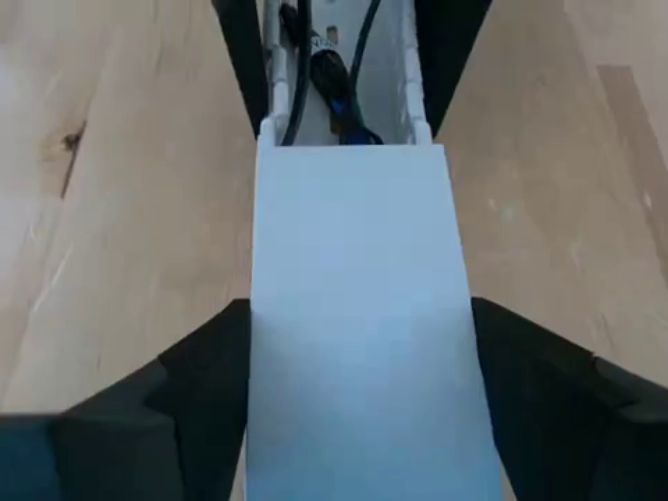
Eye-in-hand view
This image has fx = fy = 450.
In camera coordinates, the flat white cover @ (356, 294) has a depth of 0.096 meters.
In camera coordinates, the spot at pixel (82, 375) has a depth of 0.136 meters.
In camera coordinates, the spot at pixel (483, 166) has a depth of 0.169 meters.
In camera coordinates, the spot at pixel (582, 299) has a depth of 0.148 meters.
